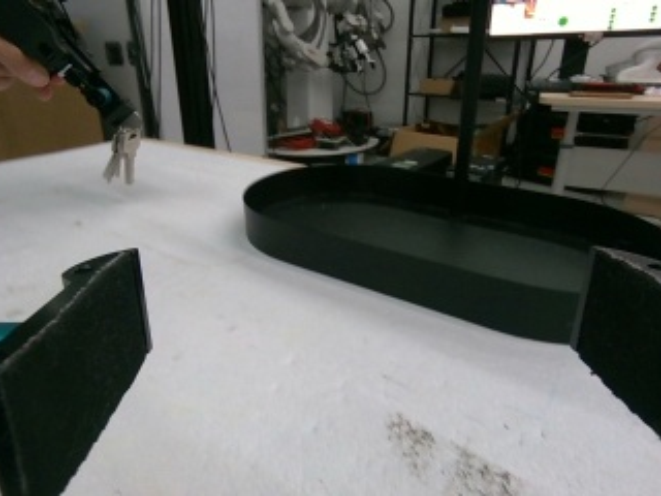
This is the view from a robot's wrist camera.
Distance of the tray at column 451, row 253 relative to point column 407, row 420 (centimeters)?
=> Approx. 16.2 cm
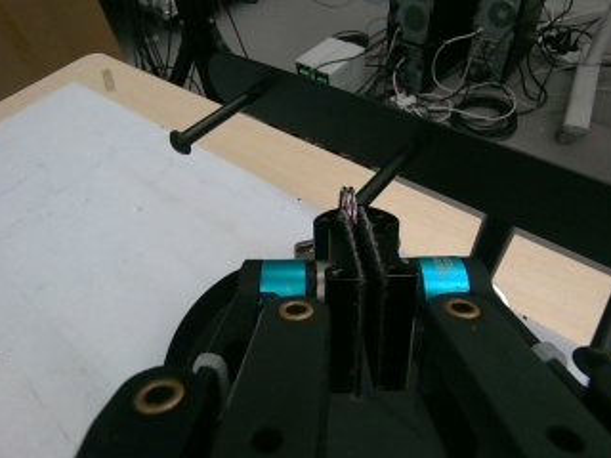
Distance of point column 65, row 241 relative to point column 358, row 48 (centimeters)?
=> Approx. 139.0 cm
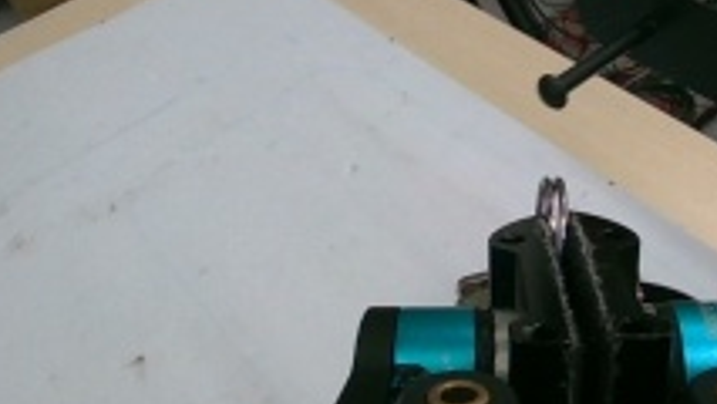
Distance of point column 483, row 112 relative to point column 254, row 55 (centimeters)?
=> Approx. 17.8 cm
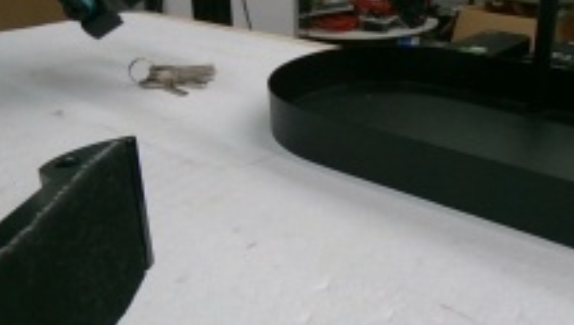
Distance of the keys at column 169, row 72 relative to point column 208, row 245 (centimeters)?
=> Approx. 25.1 cm
